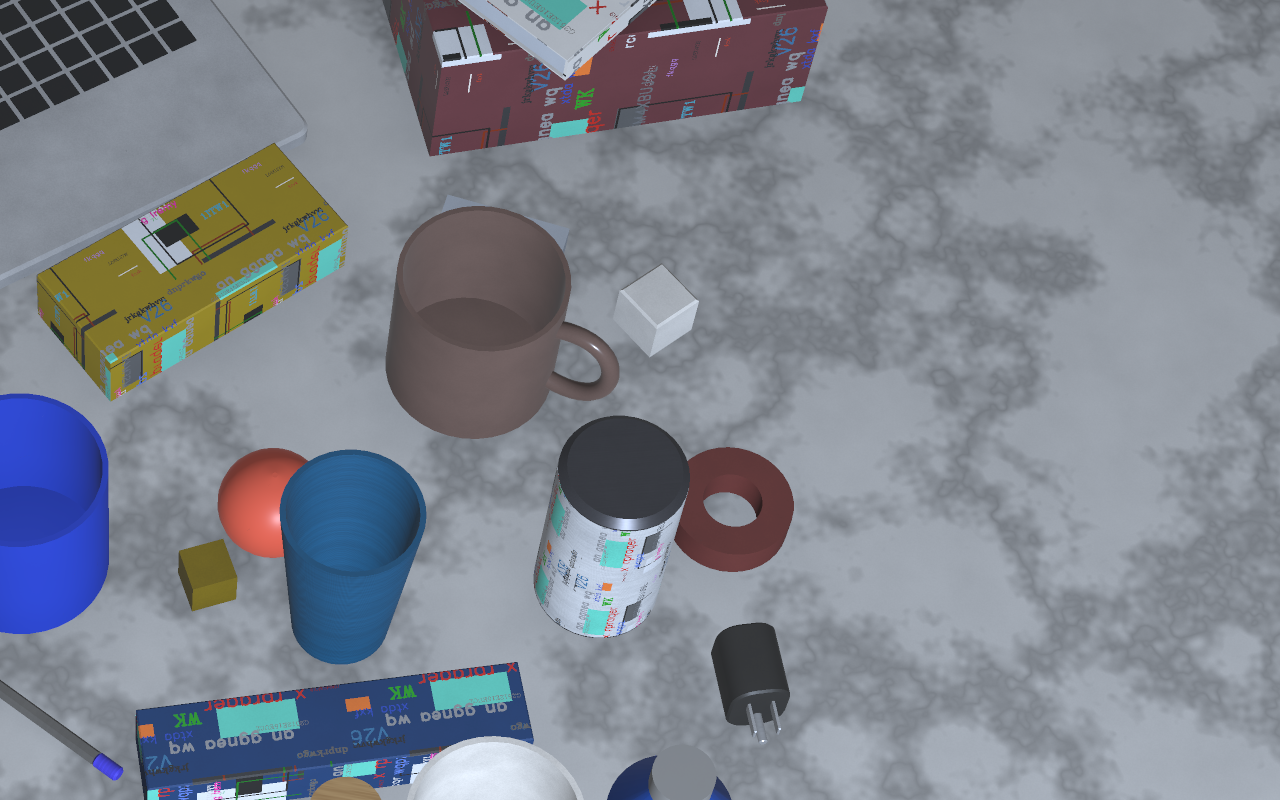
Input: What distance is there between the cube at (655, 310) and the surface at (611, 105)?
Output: 0.14 m
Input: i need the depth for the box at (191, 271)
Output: 1.73 m
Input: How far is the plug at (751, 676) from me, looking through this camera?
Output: 1.65 m
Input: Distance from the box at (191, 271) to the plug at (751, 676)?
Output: 0.37 m
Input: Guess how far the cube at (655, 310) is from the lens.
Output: 1.77 m
